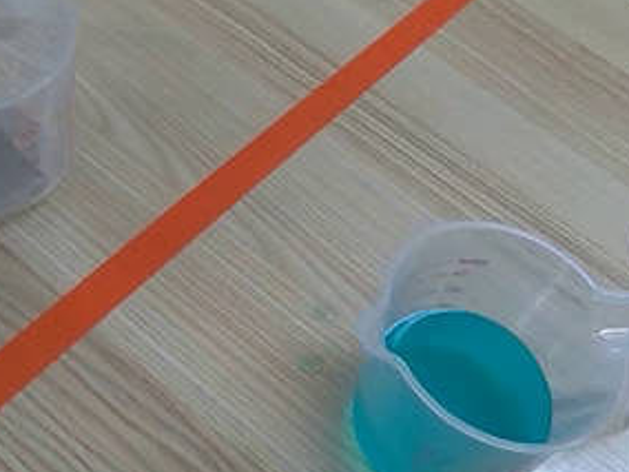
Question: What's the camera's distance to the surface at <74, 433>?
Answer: 35.4 centimetres

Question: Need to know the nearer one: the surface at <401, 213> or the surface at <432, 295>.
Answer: The surface at <432, 295>

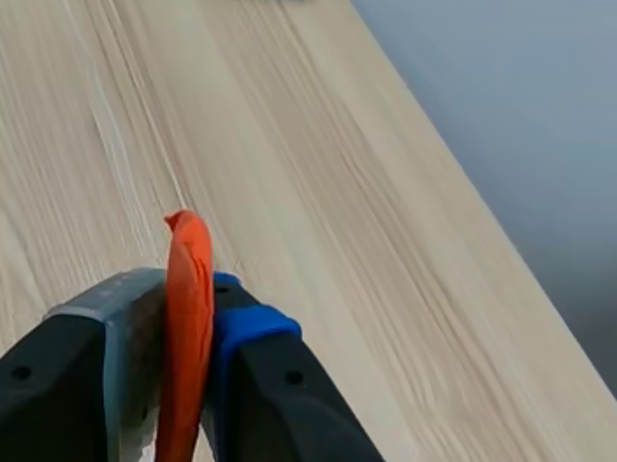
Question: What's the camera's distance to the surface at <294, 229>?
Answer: 39.2 centimetres

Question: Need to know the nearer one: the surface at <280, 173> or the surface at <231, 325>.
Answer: The surface at <231, 325>

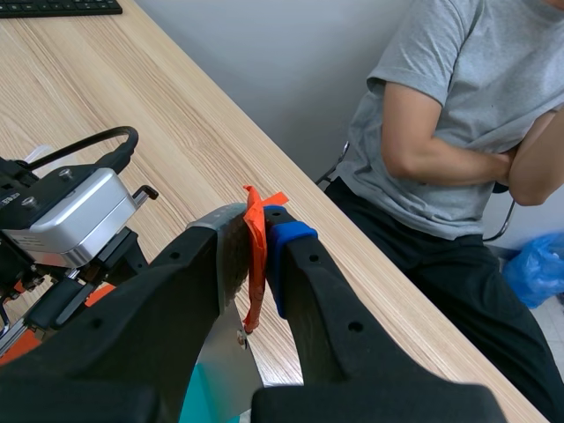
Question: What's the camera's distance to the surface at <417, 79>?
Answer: 64.4 centimetres

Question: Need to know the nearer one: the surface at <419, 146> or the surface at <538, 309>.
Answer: The surface at <419, 146>

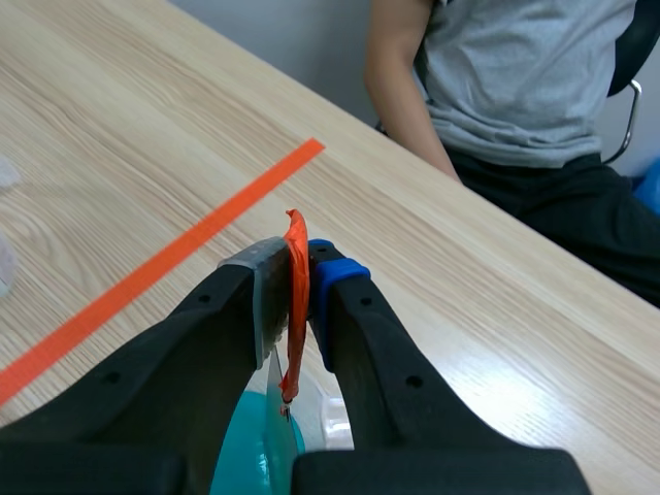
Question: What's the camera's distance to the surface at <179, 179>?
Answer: 37.2 centimetres

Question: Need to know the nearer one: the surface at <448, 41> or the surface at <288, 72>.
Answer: The surface at <448, 41>

